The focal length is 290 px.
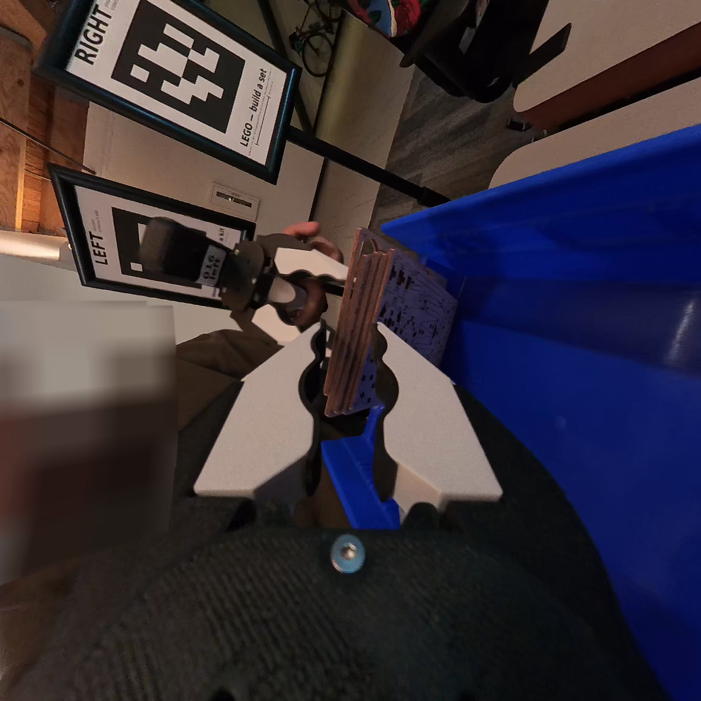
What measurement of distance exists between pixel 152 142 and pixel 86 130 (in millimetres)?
789

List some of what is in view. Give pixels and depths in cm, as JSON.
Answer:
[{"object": "bin", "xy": [569, 303], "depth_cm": 19.2}]

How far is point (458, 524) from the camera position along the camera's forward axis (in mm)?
61

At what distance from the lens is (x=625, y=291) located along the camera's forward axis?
166 millimetres

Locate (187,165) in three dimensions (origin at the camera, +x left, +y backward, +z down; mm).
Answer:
(2272, -4108, -2583)

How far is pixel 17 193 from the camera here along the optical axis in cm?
307.9

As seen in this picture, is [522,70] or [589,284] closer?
[589,284]

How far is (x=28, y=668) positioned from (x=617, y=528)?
44.1 centimetres

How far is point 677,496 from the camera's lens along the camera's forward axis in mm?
134

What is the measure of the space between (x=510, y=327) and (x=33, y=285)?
2968 mm

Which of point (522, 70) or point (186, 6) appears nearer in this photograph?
point (522, 70)

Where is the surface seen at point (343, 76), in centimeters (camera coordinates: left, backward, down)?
(10.9, -449.4, -418.7)

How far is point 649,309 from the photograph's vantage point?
0.15m

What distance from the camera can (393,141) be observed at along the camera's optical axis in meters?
2.41

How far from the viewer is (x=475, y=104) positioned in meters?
1.51

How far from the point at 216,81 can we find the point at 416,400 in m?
0.63

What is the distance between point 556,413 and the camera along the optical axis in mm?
186

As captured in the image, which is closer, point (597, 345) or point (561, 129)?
point (597, 345)
